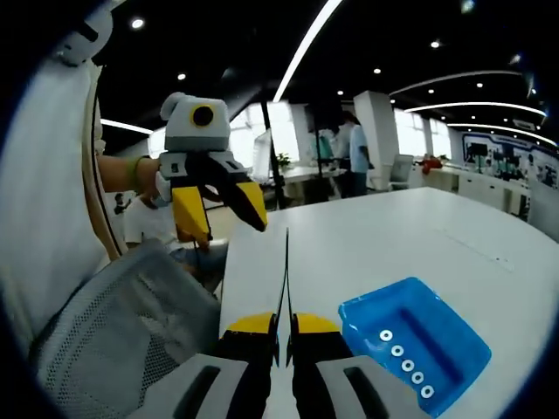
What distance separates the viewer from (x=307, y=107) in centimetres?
168.9

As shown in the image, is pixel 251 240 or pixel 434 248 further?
pixel 251 240

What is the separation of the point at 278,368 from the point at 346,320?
0.096 meters

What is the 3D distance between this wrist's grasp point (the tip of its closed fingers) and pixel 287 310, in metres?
0.147

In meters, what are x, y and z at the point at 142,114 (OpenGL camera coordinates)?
(-3.055, 2.401, -2.657)

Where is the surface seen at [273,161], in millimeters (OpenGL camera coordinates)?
(-41, 316, -908)

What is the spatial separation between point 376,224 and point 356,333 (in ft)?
1.369

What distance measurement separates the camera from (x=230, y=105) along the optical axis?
0.826 metres

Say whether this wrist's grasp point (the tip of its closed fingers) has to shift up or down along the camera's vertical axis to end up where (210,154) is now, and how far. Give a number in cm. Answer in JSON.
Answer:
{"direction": "up", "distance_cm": 13.9}

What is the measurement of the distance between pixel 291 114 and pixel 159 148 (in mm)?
3380

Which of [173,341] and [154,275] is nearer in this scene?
[173,341]

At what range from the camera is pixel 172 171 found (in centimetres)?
14.9

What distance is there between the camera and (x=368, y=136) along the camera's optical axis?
10.927 ft

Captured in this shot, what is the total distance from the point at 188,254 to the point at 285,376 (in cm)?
92.4

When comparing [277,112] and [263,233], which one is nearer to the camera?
[263,233]

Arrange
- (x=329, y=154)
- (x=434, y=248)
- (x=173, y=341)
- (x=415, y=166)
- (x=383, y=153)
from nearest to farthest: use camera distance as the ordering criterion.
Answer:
1. (x=173, y=341)
2. (x=434, y=248)
3. (x=329, y=154)
4. (x=415, y=166)
5. (x=383, y=153)

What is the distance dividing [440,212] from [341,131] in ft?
6.322

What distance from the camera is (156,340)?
0.475ft

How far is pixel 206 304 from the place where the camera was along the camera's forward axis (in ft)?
0.833

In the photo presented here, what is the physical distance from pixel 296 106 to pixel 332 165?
2582mm

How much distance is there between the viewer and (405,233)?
1.357 ft

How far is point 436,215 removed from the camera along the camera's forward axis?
481 mm

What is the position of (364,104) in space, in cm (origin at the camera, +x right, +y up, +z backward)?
(176.8, 255.7, -305.7)

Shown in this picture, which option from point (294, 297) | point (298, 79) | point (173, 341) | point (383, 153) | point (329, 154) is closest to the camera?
point (173, 341)

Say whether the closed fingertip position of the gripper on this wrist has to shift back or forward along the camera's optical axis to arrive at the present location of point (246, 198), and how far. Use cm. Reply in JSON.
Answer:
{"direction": "forward", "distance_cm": 4.1}

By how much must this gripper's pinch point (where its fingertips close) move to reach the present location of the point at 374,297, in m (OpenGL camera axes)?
(0.105, -0.025, -0.062)

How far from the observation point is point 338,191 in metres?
2.164
